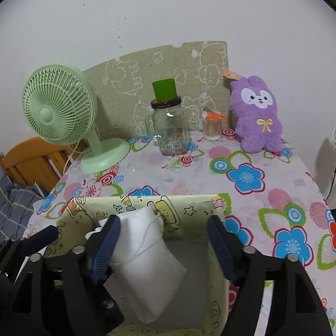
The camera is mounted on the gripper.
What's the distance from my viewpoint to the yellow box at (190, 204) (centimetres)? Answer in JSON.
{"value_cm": 16.5}
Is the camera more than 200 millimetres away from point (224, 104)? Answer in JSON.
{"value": true}
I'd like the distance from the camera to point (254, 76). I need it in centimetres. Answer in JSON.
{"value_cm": 35.7}
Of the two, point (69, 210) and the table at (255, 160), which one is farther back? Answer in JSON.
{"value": "table at (255, 160)"}
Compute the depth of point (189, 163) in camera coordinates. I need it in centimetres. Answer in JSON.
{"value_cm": 37.1}
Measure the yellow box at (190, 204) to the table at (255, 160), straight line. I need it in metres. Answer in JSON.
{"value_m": 0.258}
